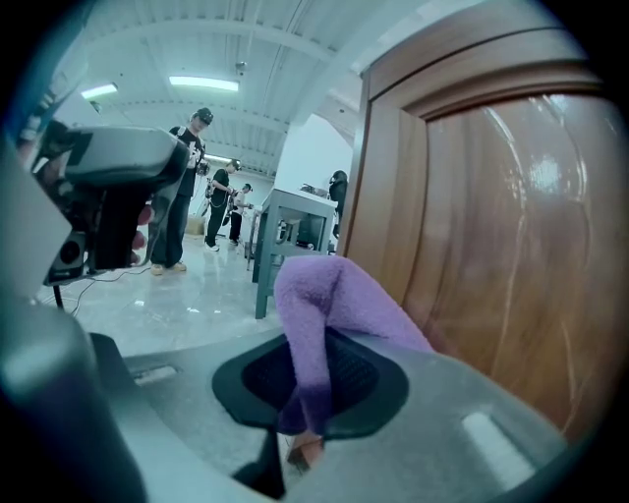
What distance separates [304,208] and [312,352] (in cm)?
81.5

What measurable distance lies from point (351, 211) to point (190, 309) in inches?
40.74

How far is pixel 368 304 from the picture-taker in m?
0.09

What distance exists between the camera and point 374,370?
54 mm

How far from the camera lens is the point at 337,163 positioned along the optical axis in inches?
133.19

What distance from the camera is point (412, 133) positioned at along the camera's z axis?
0.235 ft

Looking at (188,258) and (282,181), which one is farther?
(282,181)

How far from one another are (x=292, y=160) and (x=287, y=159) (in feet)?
0.37

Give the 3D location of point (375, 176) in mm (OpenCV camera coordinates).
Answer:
(44, -56, 98)

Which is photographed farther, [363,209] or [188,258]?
[188,258]

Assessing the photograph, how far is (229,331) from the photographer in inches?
25.10

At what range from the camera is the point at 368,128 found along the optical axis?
0.344 ft

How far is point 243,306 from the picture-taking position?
91.8 cm

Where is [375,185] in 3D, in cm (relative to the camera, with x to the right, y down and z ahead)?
(4.4, -4.9, 9.8)

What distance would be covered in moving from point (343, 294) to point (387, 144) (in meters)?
0.11

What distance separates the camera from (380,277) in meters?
0.09

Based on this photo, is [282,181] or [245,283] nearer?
[245,283]

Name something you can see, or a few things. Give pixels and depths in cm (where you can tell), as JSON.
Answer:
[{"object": "glossy brown wooden sink cabinet", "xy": [510, 246]}, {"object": "fluffy purple cloth", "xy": [323, 294], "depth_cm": 9.0}]
